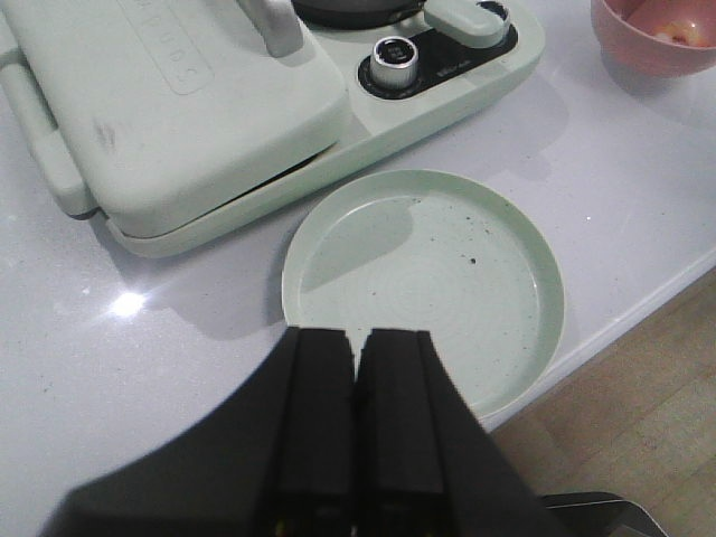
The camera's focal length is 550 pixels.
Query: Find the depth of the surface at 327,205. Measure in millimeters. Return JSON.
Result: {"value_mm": 388}
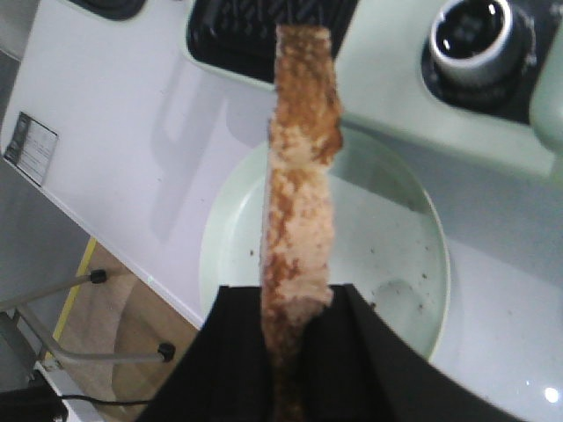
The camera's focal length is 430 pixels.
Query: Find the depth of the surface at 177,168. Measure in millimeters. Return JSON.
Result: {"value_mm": 399}
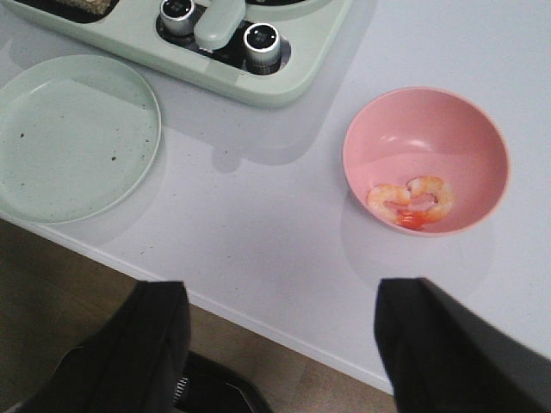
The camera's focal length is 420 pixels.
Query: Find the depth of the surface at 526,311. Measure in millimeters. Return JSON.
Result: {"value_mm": 362}
